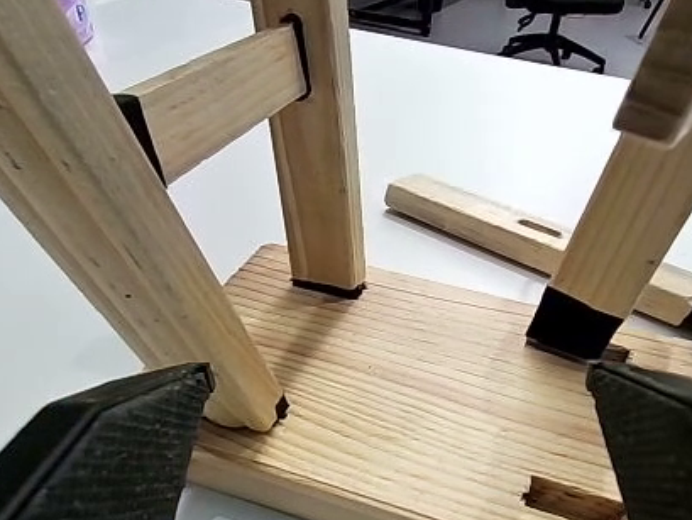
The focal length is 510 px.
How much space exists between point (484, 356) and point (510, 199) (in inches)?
8.22

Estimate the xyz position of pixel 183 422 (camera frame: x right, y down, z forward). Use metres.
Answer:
(-0.028, 0.028, 0.087)

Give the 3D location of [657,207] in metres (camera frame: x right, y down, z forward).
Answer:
(0.115, -0.019, 0.188)

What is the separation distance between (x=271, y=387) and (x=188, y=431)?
0.334 feet

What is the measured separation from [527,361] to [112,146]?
0.589 feet

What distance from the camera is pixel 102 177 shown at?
120 millimetres

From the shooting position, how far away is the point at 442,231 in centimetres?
36.4

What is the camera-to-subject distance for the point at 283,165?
0.797 feet

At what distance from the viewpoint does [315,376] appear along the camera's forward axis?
217 millimetres

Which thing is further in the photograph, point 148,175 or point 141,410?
point 148,175

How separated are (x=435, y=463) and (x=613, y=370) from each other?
10.9 cm

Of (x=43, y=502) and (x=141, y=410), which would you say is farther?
(x=141, y=410)

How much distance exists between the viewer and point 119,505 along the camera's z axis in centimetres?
6.6

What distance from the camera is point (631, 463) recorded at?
7.5 cm

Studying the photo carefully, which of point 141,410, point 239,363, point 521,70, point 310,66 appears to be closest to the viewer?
point 141,410

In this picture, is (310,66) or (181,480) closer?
(181,480)

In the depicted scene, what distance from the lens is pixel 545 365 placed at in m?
0.221

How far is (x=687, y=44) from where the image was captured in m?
0.138

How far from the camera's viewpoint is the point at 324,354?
22.9cm

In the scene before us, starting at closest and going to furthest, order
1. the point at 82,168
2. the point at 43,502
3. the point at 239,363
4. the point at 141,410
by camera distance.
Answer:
1. the point at 43,502
2. the point at 141,410
3. the point at 82,168
4. the point at 239,363

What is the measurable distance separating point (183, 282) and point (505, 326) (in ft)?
0.527

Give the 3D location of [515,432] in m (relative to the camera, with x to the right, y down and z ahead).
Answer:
(0.066, 0.067, 0.188)

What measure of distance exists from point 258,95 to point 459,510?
6.05 inches
